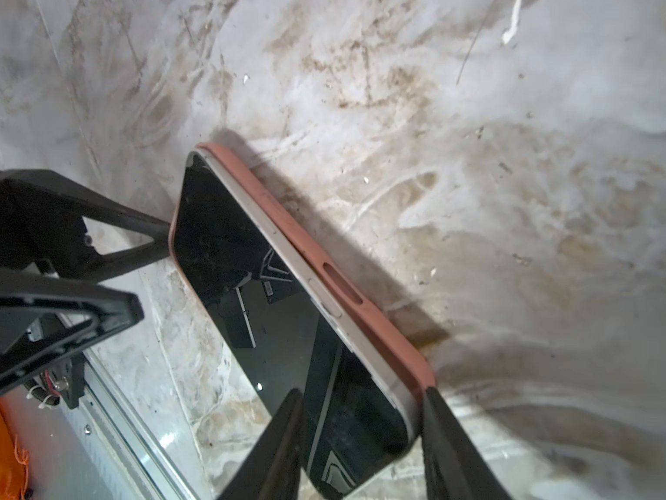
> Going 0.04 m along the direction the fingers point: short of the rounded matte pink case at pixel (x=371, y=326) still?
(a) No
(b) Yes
(a)
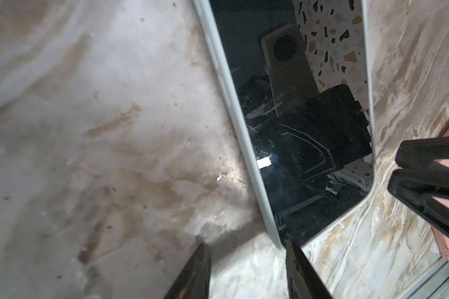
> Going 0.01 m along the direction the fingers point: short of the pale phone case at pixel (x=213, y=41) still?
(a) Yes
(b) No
(a)
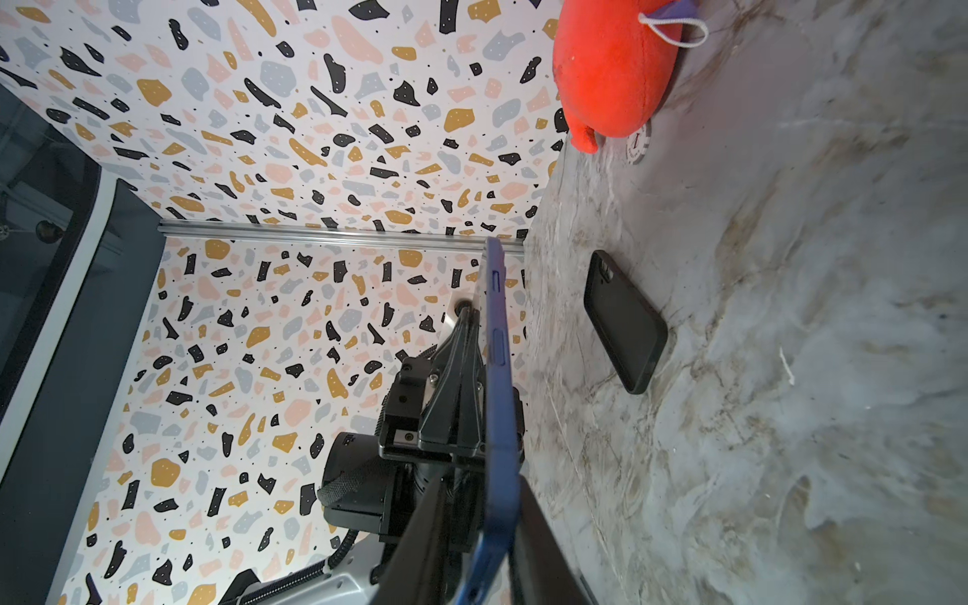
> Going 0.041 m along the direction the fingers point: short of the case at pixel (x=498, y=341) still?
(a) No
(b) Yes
(a)
